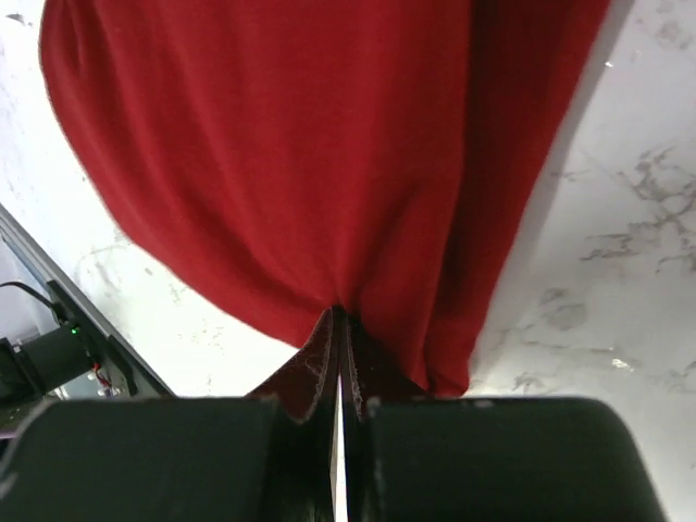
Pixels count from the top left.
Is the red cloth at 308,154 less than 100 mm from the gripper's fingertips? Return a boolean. True
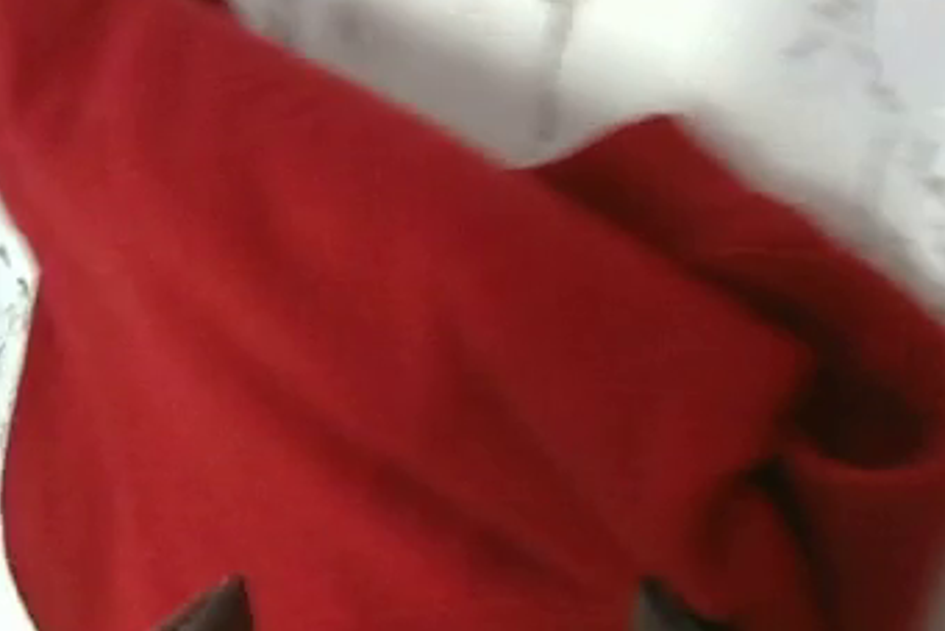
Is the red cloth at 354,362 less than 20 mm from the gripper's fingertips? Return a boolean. False
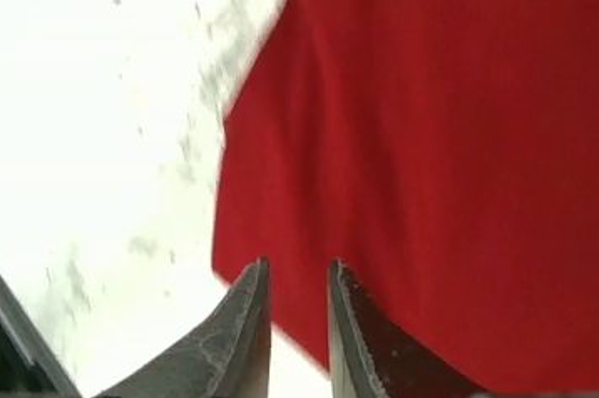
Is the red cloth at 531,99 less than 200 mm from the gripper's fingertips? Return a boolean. True
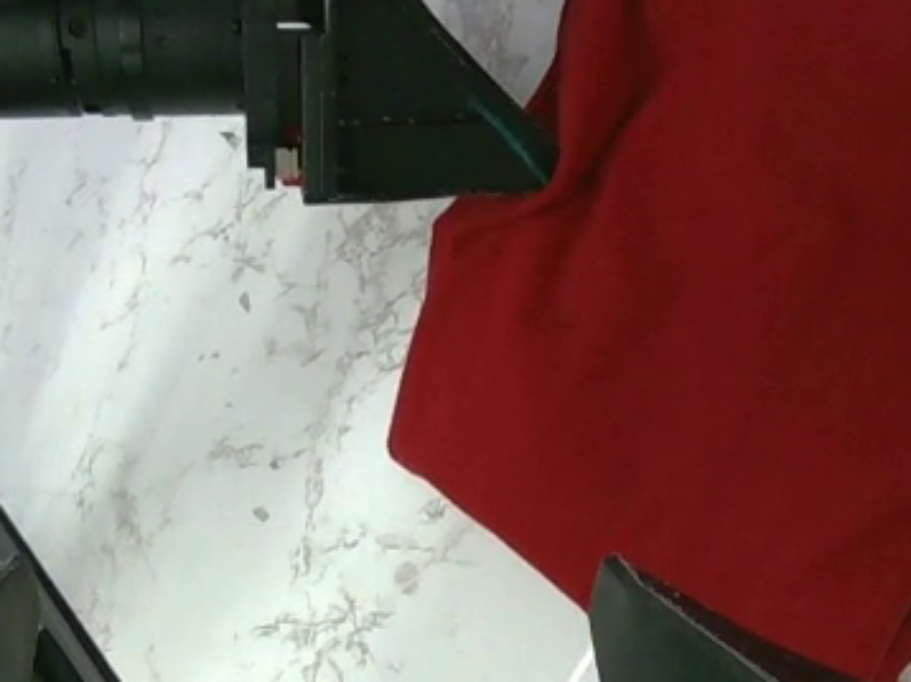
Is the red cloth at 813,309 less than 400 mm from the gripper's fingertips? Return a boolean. True
